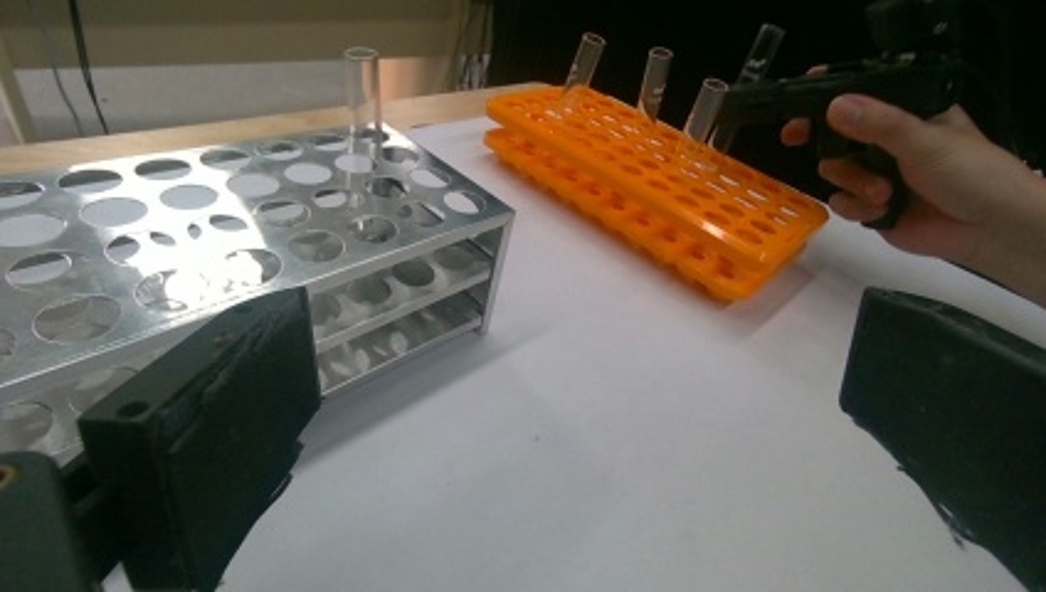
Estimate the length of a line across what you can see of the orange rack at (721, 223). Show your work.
True span ≈ 23.9 cm
Opposite edges: (487, 109), (790, 260)
Span in pixels = √((790 - 487)² + (260 - 109)²) = 339 px
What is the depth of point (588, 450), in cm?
23.6
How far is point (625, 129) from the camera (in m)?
0.42
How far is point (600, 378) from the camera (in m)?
0.27
